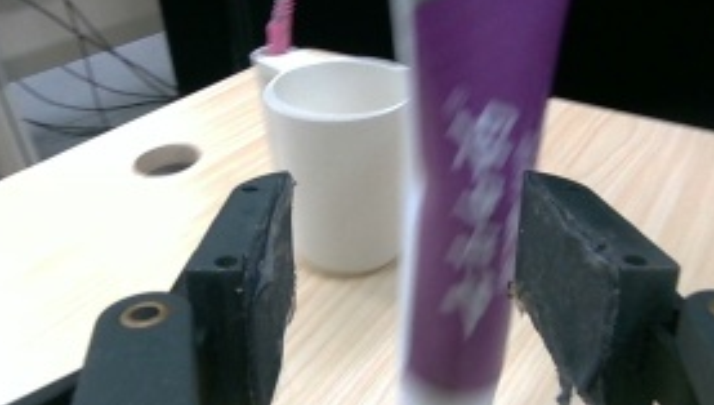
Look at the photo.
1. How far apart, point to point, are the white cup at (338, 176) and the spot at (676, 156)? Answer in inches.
10.8 in
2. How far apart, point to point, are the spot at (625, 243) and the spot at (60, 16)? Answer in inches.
67.6 in
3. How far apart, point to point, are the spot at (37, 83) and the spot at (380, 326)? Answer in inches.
89.7 in
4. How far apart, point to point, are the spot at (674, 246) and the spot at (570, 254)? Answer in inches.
11.0 in
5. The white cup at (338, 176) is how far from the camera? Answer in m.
0.266 m
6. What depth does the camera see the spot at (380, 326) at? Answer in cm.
27.8 cm
